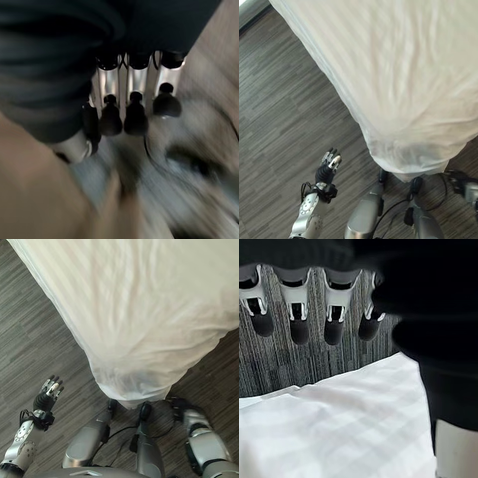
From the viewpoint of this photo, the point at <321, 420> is 293 mm away.
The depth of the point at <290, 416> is 288 mm.
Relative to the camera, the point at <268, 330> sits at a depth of 160 mm.
